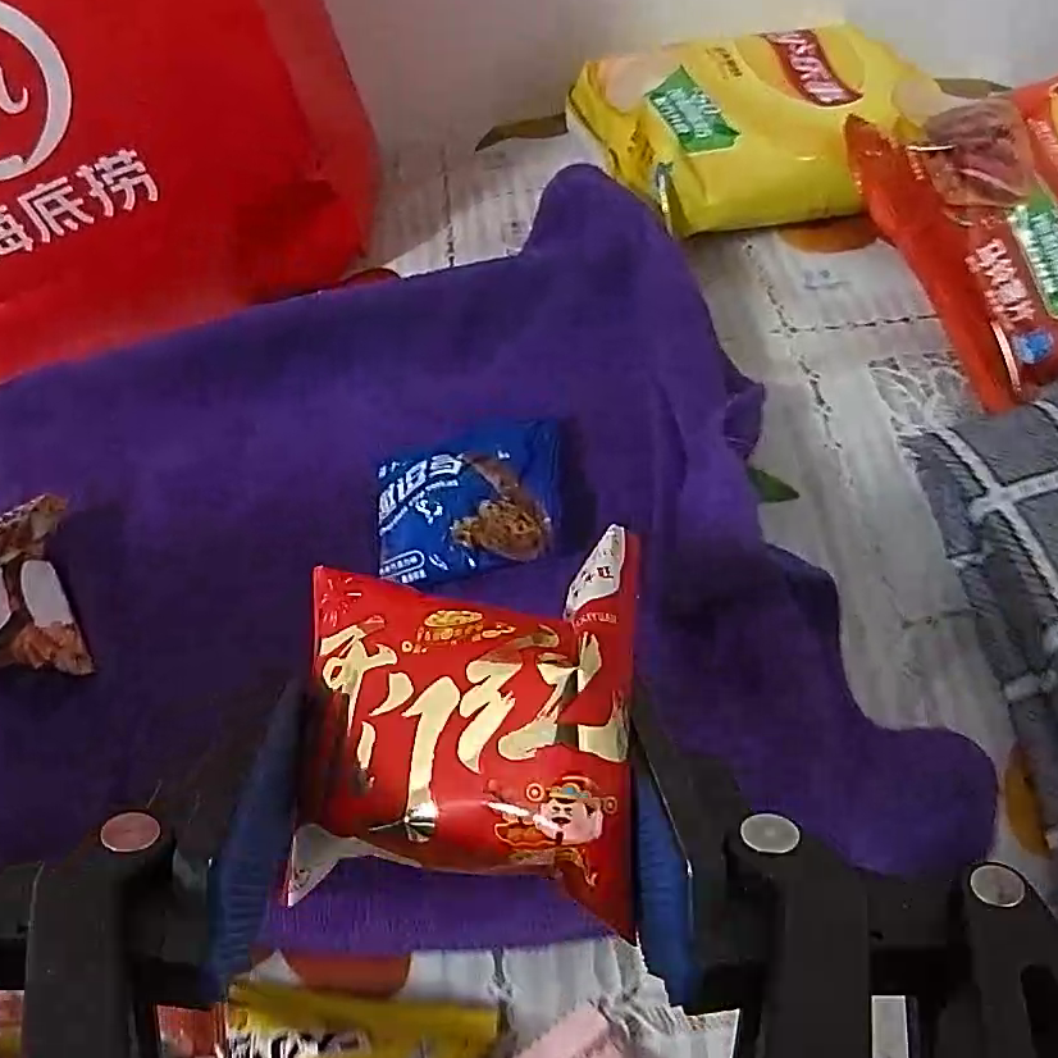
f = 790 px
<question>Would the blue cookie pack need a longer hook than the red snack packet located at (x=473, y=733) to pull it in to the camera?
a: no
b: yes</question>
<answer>b</answer>
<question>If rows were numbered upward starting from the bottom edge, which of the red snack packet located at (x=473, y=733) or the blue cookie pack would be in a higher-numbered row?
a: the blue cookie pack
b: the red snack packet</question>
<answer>a</answer>
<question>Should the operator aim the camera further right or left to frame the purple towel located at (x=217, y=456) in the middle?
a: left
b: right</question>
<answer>a</answer>
